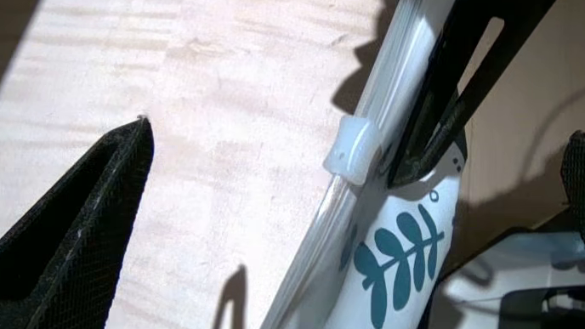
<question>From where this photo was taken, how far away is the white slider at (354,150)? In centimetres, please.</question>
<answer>10.6 cm</answer>
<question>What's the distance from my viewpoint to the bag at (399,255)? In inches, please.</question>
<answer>6.0 in</answer>
